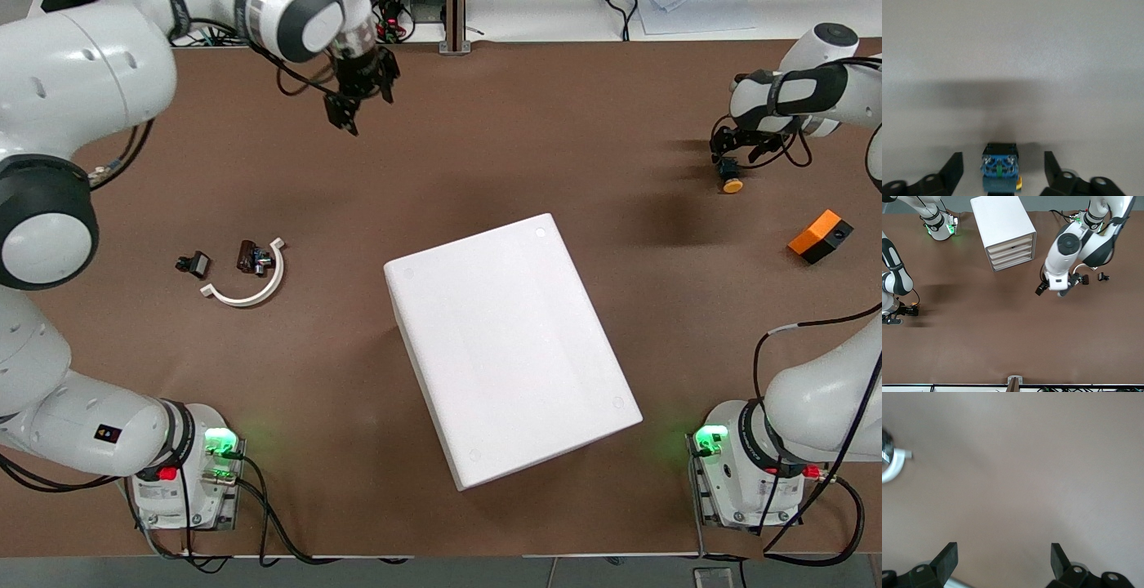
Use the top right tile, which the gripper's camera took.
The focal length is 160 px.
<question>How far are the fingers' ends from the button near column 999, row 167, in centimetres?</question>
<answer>2.1 cm</answer>
